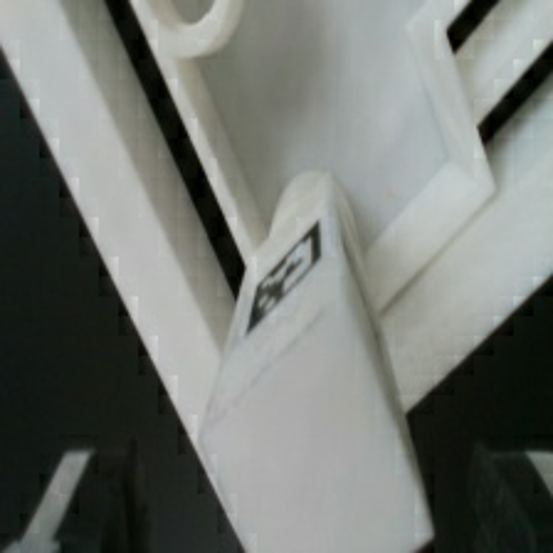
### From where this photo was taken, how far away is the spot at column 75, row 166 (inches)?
5

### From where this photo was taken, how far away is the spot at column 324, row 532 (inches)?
3

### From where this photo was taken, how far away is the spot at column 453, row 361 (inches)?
5

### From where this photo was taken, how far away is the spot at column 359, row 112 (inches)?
5

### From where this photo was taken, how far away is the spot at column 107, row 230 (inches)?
5

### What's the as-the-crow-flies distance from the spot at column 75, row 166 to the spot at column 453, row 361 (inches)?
5

